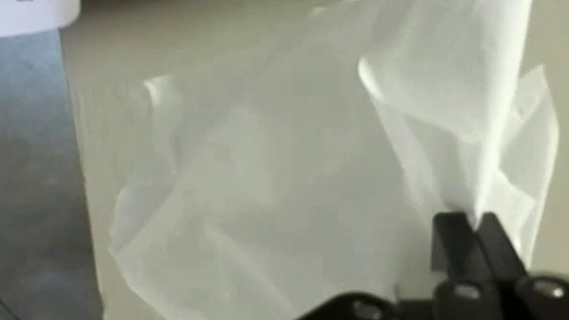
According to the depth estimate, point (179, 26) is 481 millimetres from the camera.
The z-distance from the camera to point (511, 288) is 126 millimetres.
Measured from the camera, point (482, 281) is 128 millimetres away.
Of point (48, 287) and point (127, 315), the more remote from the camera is point (48, 287).
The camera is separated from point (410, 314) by 127 millimetres.
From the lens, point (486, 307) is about 119 millimetres away.
